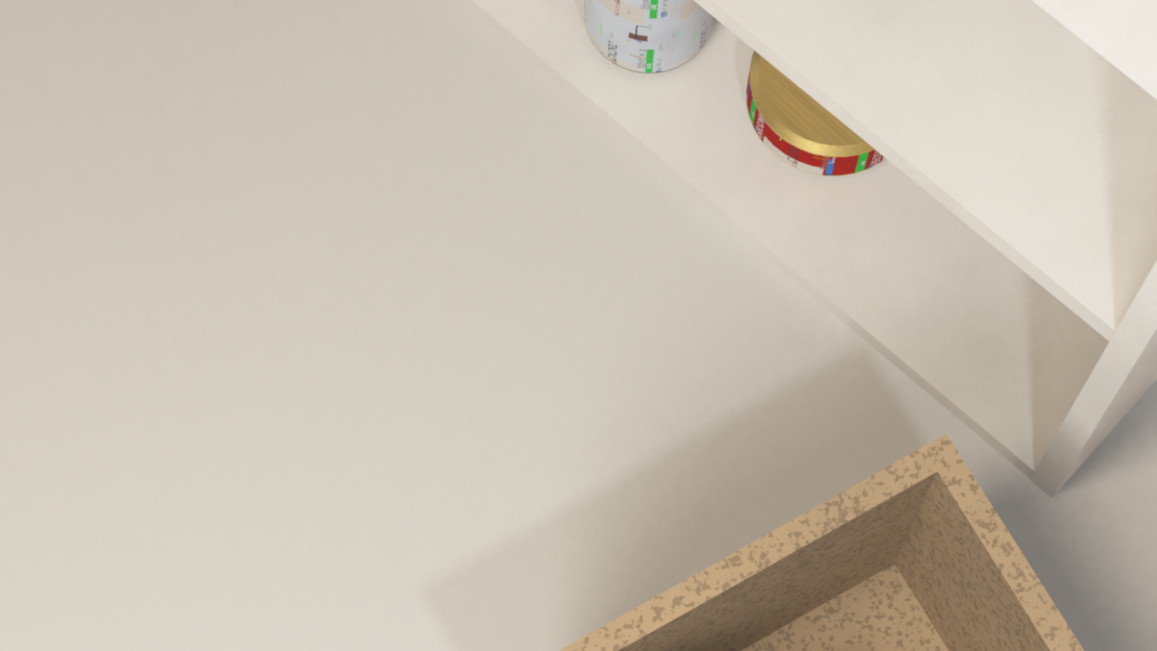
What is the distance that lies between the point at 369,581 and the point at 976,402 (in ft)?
1.011

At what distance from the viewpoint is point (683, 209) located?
1500 millimetres

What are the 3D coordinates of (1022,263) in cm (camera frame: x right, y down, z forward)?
(18.7, -2.6, 125.5)

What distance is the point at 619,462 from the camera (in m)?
1.458

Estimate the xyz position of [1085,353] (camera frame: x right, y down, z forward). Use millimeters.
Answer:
(249, 14, 1463)

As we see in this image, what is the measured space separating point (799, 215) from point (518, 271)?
0.143 metres

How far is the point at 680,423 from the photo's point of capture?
146.5cm

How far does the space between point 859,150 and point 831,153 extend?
1.4 cm

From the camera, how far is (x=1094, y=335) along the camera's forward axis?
146.6cm

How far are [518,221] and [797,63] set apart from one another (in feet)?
0.859

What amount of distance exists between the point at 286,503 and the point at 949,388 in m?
0.329

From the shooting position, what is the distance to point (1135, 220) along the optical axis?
125.3cm

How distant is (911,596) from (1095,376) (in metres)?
0.192

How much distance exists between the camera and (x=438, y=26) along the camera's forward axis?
5.021 feet

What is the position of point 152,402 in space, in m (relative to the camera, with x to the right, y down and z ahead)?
(-0.210, 0.038, 1.465)

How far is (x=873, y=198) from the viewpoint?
1488 millimetres

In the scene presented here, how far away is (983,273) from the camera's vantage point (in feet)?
4.843

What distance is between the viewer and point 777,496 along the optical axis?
4.768 feet
